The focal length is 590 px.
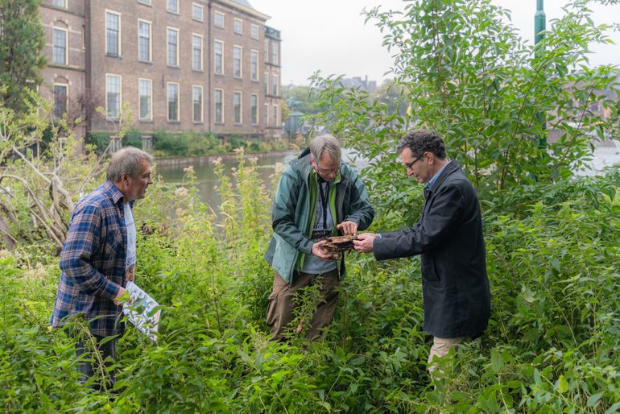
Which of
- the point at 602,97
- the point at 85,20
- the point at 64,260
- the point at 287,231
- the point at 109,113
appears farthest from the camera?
the point at 85,20

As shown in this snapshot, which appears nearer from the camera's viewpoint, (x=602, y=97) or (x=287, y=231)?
(x=287, y=231)

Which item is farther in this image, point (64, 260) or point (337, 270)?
point (337, 270)

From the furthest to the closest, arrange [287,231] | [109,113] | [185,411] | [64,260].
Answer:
1. [109,113]
2. [287,231]
3. [64,260]
4. [185,411]

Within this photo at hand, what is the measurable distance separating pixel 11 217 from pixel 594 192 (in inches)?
279

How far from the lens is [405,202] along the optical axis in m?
4.12

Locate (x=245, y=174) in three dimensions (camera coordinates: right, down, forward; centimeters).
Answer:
(-81, -41, 729)

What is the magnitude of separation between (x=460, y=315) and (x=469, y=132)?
5.83ft

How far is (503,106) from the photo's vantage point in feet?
14.6

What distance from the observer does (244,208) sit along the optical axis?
6949mm

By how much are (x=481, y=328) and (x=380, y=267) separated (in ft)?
4.83

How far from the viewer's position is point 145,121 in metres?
36.9

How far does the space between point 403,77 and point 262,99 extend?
157ft

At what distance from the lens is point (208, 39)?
44688 millimetres

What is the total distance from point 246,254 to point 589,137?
9.70ft

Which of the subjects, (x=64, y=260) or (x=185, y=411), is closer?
(x=185, y=411)

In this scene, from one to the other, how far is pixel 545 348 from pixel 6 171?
26.6 feet

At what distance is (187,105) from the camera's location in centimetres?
4256

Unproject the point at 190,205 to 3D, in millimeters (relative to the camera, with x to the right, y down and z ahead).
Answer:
(-1252, -13, 6137)

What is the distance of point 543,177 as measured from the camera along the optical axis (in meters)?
4.76

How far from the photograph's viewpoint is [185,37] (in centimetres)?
4219

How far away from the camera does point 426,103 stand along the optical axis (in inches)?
180

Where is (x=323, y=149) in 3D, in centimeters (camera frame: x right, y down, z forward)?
(8, -36, 361)
